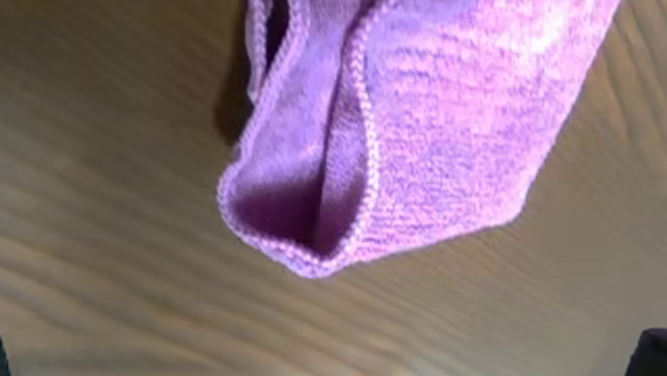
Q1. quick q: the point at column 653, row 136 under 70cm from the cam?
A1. yes

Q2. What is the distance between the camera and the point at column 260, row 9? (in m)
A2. about 0.161m

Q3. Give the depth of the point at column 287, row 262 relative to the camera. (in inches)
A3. about 8.2in

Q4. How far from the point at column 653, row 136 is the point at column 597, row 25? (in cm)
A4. about 16.2cm

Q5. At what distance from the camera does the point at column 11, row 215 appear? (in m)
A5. about 0.187m

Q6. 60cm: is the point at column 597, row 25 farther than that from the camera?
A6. no

